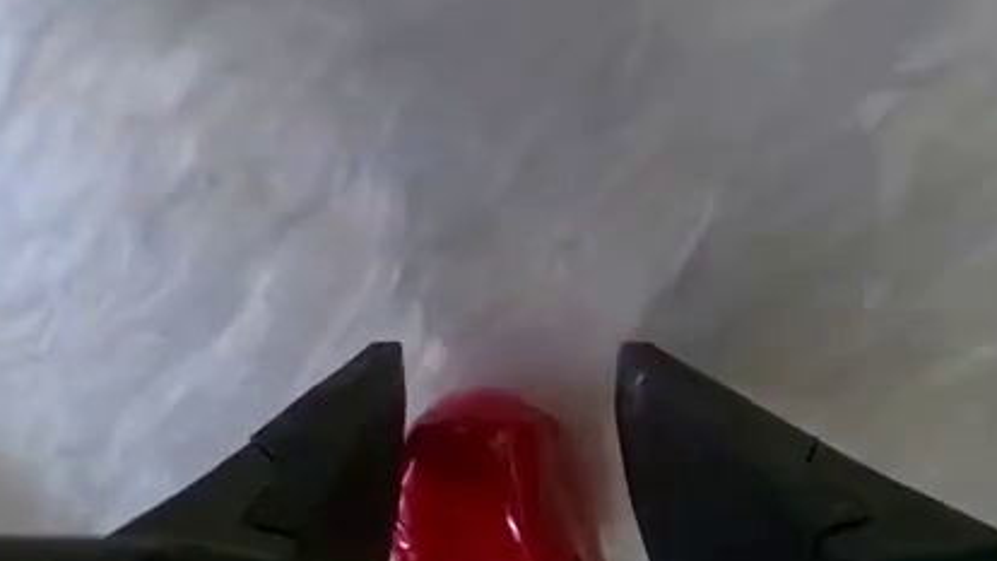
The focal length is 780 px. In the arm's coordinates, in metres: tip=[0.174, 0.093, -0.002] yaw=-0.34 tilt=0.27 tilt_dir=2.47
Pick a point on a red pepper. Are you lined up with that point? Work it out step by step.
Red pepper: at (499, 557)
Spot straight below the gripper: (533, 354)
Gap right in the image ≈ -0.002 m
Gap up in the image ≈ -0.025 m
Image right, in the arm's axes = (cos(yaw), sin(yaw)) = (cos(-0.34), sin(-0.34)) = (0.943, -0.333)
Image up, in the arm's axes = (-sin(yaw), cos(yaw)) = (0.333, 0.943)
Move = gap right · image right + gap up · image up = -0.002 · (0.943, -0.333) + (-0.025) · (0.333, 0.943) = (-0.010, -0.023) m
Target = tip + move = (0.174, 0.093) + (-0.010, -0.023) = (0.164, 0.070) m
Length of the move = √((-0.010)² + (-0.023)²) = 0.025 m
Lined up (within 0.02 m)? 0.025 ≥ 0.02, so no
